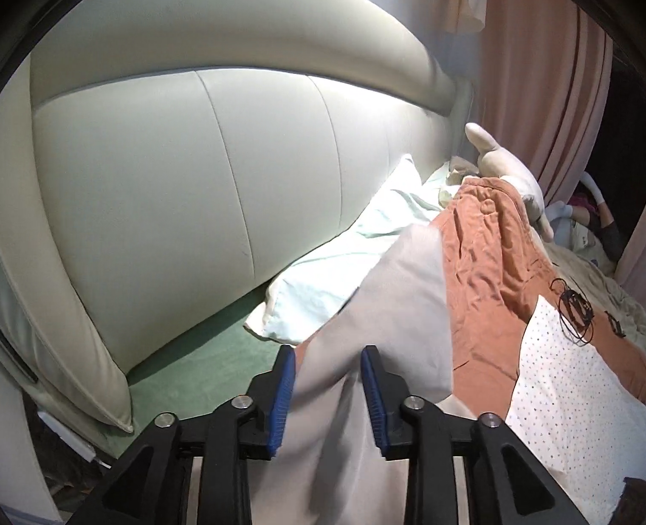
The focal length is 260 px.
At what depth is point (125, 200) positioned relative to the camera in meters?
0.200

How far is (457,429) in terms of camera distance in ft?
0.194

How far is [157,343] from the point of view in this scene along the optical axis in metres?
0.280

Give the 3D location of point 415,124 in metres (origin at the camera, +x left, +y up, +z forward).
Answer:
(-0.286, 0.439, 0.697)

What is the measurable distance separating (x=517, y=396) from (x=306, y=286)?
451 millimetres

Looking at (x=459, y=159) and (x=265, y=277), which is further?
(x=459, y=159)

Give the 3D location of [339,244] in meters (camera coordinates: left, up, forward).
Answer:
(-0.033, 0.037, 0.513)

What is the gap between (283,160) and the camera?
0.351 metres

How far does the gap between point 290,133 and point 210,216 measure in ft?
0.557

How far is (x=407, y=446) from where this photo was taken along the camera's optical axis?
0.056 meters

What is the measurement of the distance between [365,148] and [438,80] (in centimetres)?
64.4

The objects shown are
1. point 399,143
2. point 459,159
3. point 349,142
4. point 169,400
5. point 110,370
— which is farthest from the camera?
point 459,159

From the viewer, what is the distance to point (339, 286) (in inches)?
17.38

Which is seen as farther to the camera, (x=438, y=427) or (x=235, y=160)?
(x=235, y=160)

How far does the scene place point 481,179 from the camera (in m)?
0.647

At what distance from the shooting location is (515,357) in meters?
0.413

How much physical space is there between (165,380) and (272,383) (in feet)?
1.036

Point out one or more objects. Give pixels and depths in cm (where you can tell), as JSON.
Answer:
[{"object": "green sheet", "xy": [205, 355], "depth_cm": 33.5}, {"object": "cream headboard", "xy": [175, 194], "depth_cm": 24.4}, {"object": "beige garment", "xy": [392, 313]}]
